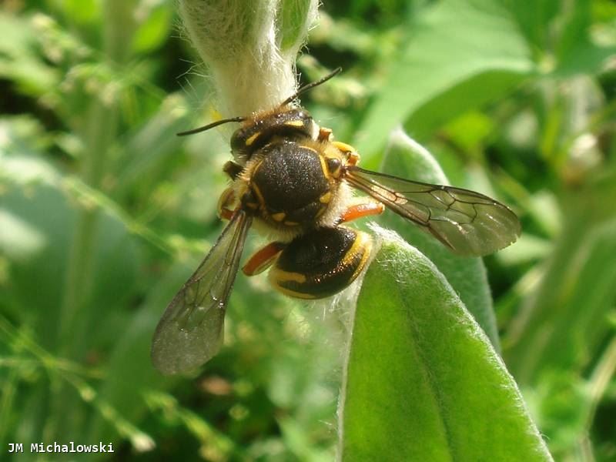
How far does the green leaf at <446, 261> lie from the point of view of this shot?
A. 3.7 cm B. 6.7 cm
B.
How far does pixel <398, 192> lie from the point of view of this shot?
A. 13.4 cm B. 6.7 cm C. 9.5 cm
B.
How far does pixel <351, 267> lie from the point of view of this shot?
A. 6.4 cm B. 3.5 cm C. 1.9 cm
A.
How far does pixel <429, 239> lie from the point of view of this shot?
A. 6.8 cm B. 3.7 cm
A.
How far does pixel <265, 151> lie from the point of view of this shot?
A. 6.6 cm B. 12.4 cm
A.
